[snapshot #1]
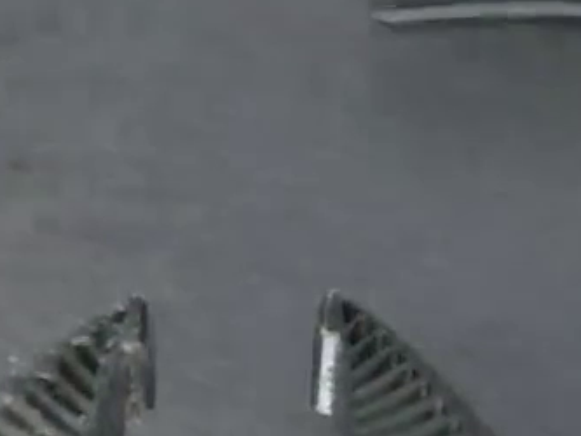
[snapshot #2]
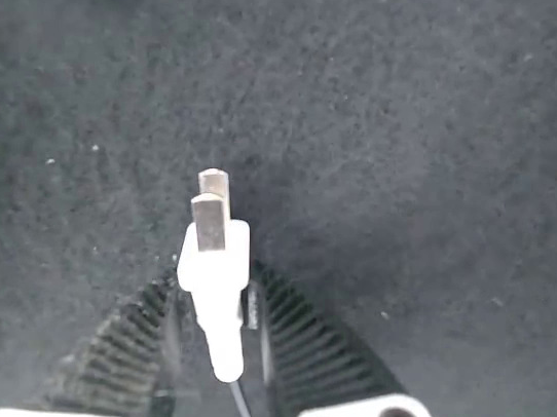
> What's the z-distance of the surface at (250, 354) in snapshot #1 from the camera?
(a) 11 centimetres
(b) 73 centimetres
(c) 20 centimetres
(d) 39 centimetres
(c)
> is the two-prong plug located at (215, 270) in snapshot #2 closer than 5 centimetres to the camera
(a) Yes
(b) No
(b)
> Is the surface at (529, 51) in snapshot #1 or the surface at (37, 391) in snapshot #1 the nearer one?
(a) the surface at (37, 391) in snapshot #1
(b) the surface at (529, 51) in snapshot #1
(a)
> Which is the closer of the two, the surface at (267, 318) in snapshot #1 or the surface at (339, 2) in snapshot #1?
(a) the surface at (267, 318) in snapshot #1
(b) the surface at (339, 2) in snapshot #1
(b)
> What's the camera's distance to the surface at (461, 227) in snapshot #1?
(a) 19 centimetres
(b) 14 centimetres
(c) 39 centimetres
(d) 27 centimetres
(a)
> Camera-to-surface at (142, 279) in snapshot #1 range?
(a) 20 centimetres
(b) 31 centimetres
(a)
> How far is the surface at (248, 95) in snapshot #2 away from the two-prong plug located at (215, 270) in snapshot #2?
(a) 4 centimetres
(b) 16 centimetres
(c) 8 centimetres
(a)
